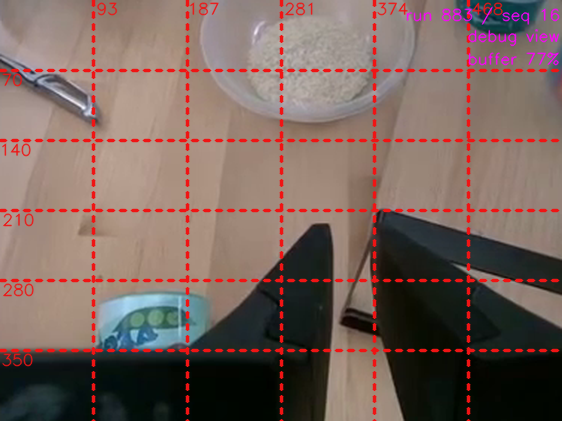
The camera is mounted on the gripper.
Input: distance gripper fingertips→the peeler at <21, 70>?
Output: It's 36.9 centimeters.
